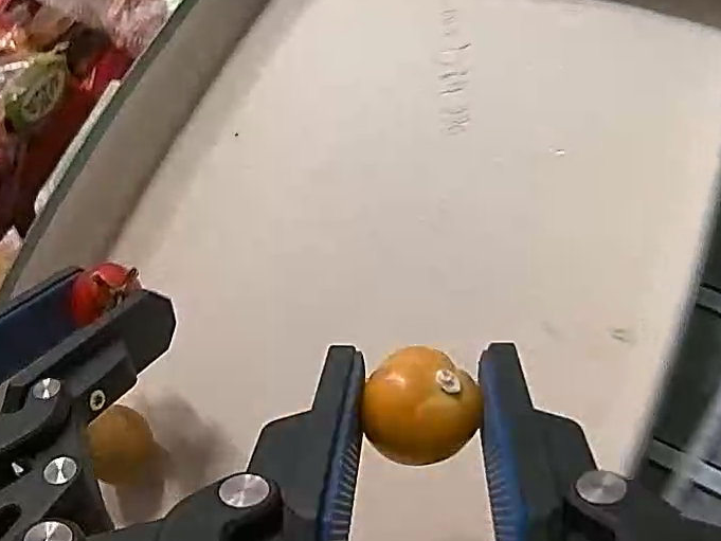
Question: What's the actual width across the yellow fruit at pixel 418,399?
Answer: Approx. 1.9 cm.

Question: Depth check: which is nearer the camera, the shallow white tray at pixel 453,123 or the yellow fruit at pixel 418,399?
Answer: The yellow fruit.

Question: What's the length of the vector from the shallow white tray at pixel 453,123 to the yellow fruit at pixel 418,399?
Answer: Approx. 12.3 cm.

